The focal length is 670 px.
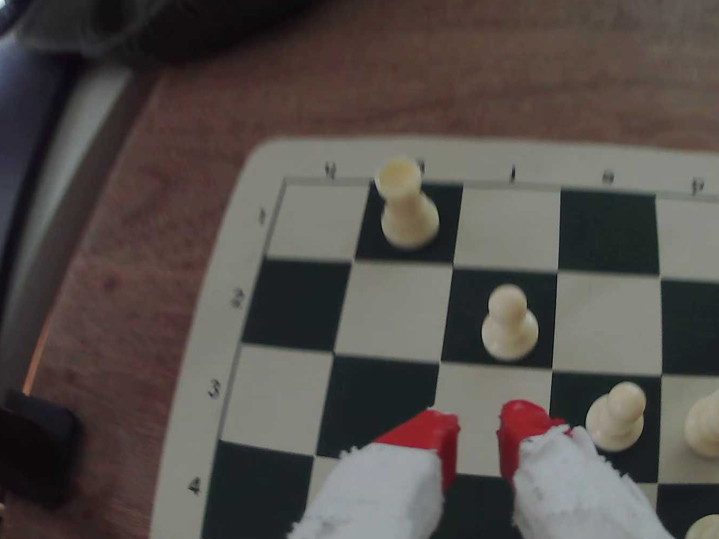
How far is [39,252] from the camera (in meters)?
0.305

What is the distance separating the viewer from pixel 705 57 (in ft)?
0.859

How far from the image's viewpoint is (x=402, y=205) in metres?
0.225

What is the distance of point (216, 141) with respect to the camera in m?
0.299

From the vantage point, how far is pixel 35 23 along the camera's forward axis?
0.399m

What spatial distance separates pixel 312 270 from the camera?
0.248 meters

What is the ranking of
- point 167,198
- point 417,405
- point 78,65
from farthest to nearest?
1. point 78,65
2. point 167,198
3. point 417,405

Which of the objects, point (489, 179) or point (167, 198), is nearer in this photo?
point (489, 179)

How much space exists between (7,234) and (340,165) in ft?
0.628

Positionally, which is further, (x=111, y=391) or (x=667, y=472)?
(x=111, y=391)

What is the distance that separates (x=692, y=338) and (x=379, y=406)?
109mm

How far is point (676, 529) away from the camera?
0.172 m

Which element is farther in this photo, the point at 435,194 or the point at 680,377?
the point at 435,194

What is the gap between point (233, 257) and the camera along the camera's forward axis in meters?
0.260

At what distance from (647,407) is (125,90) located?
12.70 inches

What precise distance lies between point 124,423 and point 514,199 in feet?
0.572

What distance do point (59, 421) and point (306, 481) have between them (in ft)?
0.368

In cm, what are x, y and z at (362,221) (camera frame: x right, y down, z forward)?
(0.1, -1.8, 25.4)

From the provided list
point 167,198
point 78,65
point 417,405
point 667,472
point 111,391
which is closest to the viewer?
point 667,472

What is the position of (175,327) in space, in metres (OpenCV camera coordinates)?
(-0.074, 0.022, 0.251)

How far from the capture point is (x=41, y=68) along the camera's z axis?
385 millimetres

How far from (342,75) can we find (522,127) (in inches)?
3.60

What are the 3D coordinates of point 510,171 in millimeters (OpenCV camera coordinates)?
(58, -39, 251)
